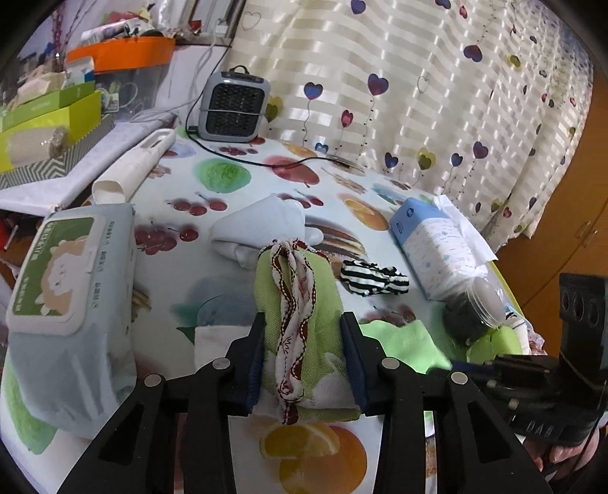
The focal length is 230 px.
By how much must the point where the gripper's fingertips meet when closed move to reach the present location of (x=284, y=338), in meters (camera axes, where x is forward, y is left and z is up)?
(-0.035, 0.008, 0.001)

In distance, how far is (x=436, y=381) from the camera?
6.6 centimetres

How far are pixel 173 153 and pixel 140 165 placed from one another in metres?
0.105

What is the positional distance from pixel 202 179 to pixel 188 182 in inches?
0.81

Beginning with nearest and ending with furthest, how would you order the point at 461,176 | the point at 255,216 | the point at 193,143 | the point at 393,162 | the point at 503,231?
the point at 255,216, the point at 193,143, the point at 393,162, the point at 461,176, the point at 503,231

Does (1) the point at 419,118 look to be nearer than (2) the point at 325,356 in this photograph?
No

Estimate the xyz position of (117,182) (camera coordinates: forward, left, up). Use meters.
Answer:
(0.172, 0.189, 0.077)

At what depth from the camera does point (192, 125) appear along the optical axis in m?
0.381

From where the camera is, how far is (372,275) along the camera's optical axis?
20.9 cm

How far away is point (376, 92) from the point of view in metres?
0.503

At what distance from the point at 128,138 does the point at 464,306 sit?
0.598 meters

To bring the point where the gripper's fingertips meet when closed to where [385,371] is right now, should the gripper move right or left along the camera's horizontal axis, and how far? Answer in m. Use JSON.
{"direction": "right", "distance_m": 0.029}

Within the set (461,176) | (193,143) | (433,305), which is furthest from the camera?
(461,176)

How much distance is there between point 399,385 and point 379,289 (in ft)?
0.512

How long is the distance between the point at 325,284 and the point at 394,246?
223 mm

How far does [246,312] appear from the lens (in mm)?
177

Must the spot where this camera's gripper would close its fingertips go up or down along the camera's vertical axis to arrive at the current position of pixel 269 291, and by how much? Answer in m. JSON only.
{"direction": "up", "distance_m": 0.018}

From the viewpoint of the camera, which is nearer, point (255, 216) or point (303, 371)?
point (303, 371)

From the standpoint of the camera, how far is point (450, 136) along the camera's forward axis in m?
0.550

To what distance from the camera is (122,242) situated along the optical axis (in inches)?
4.78

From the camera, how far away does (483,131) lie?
54.3 cm

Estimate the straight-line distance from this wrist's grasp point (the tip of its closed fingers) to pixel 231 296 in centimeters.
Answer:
7.7

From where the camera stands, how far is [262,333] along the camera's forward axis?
98 mm

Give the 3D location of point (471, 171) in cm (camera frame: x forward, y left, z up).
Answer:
(66.5, -62.4, 32.3)

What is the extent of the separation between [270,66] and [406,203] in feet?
1.459

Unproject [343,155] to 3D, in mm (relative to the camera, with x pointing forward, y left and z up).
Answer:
(607, -113, 289)

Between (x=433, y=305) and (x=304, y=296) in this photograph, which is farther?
(x=433, y=305)
